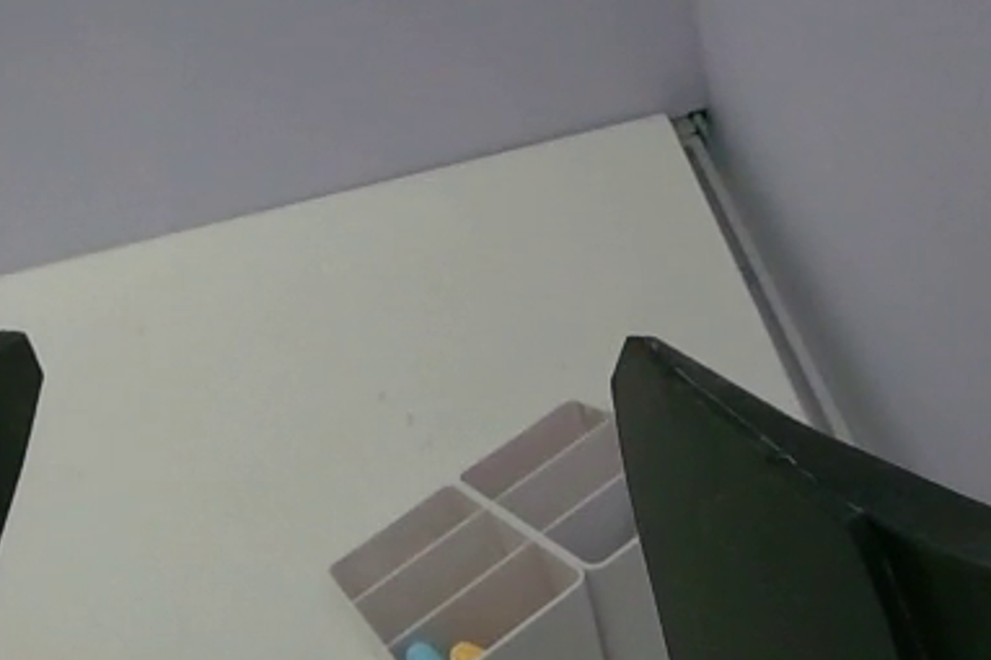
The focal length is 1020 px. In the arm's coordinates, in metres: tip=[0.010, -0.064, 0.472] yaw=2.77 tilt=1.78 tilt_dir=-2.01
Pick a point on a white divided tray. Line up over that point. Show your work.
White divided tray: pixel (523, 568)
Going straight down, the gripper lands: below the picture
Offset right in the picture ≈ -0.021 m
Offset up in the picture ≈ 0.200 m
Picture right, in the arm's axes = (cos(yaw), sin(yaw)) = (cos(2.77), sin(2.77)) = (-0.932, 0.363)
Picture up, in the arm's axes = (-sin(yaw), cos(yaw)) = (-0.363, -0.932)
Move = offset right × picture right + offset up × picture up = -0.021 × (-0.932, 0.363) + 0.200 × (-0.363, -0.932) = (-0.053, -0.194) m
Target = tip + move = (0.010, -0.064) + (-0.053, -0.194) = (-0.043, -0.258) m
Distance to move = √((-0.053)² + (-0.194)²) = 0.201 m
Already lined up (within 0.02 m)? 0.201 ≥ 0.02, so no
